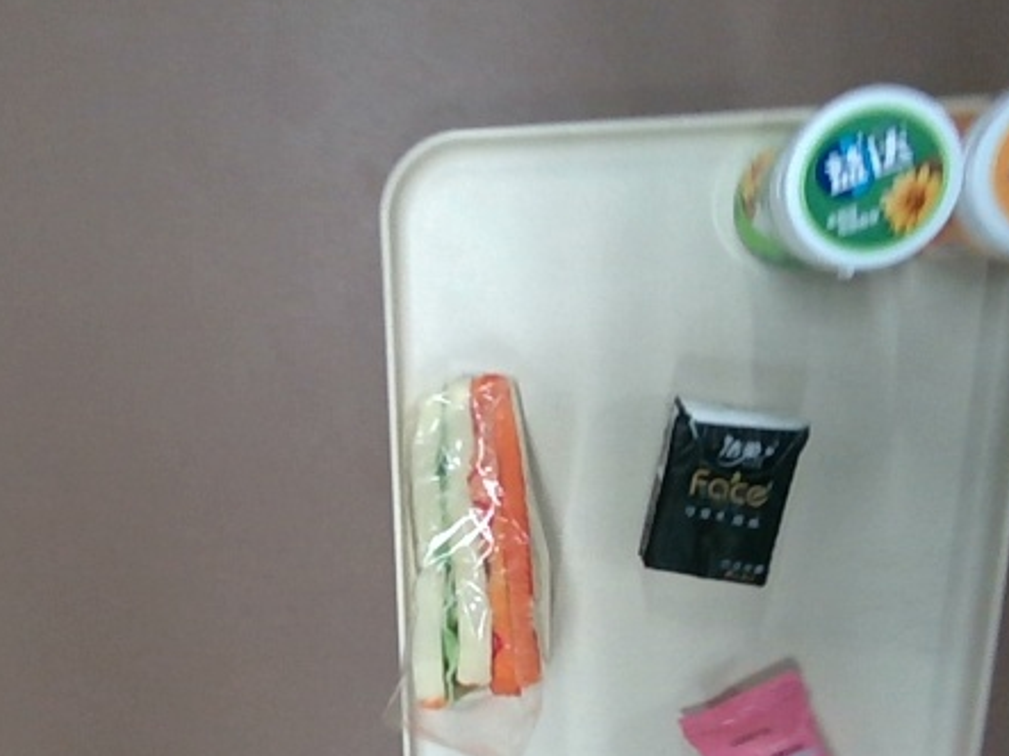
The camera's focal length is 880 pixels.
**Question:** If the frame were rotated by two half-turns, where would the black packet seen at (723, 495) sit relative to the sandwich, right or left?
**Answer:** Right.

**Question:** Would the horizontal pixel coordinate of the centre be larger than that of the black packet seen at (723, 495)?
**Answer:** No.

